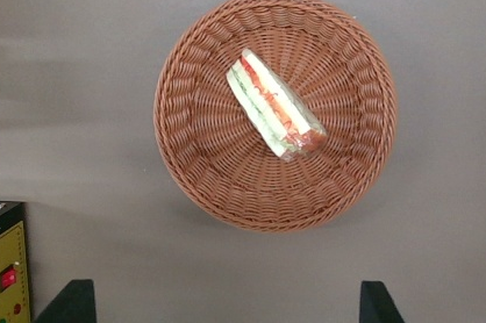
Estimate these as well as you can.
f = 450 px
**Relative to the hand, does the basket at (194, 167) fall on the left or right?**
That's left.

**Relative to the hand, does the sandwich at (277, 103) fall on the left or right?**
That's right.

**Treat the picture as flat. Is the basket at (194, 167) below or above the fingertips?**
The basket at (194, 167) appears above the fingertips in the picture.

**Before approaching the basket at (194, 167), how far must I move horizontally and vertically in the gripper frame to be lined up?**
To line the gripper up with the basket at (194, 167) in its own frame, it should move 76 mm to the left and 49 mm down.

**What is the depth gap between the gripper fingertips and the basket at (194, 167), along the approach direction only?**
Close to 417 mm.

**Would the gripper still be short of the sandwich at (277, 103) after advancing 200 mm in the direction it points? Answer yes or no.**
yes

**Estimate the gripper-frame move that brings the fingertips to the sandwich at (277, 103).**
Move 28 mm to the right, 39 mm up and 342 mm forward.

